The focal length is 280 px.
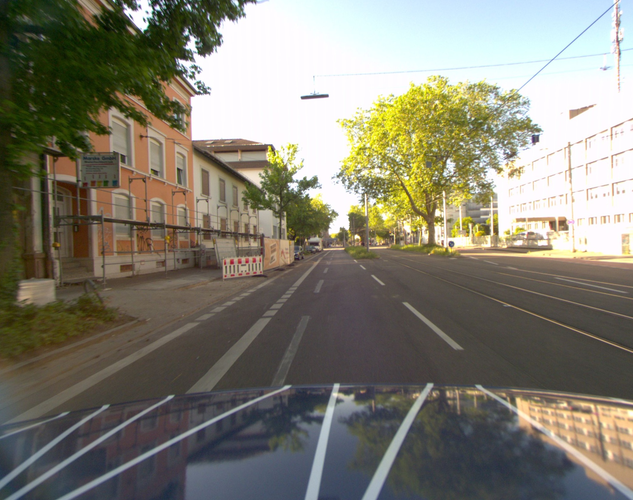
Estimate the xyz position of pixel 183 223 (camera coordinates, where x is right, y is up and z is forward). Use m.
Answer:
(-8.15, 1.63, 17.81)

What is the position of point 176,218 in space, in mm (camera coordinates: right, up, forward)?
(-8024, 1847, 16659)

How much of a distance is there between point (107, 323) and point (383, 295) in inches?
265

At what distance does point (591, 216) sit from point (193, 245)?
211 feet

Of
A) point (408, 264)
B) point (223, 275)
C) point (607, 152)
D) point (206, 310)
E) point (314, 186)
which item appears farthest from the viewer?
point (607, 152)

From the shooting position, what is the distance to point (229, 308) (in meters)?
7.91

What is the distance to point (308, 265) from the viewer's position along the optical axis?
2204 centimetres

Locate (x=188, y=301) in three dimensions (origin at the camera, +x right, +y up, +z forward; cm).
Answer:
(-383, -157, 875)

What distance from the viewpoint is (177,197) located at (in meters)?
16.9

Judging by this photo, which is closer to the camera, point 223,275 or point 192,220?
point 223,275

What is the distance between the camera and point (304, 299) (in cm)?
849

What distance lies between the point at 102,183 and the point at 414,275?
12447mm

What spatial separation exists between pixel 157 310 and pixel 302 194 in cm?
1617

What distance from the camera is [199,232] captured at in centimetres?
1820

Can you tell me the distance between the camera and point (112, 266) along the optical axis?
12214mm

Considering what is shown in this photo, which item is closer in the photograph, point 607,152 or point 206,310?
point 206,310

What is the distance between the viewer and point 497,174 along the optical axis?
29953 millimetres

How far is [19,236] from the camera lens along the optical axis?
9.24 metres

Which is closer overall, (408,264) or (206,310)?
(206,310)

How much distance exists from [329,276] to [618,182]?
192 ft

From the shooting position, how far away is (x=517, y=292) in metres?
8.04

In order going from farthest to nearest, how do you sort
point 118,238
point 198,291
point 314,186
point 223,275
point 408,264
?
point 314,186 → point 408,264 → point 223,275 → point 118,238 → point 198,291

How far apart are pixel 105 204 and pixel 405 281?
1261cm
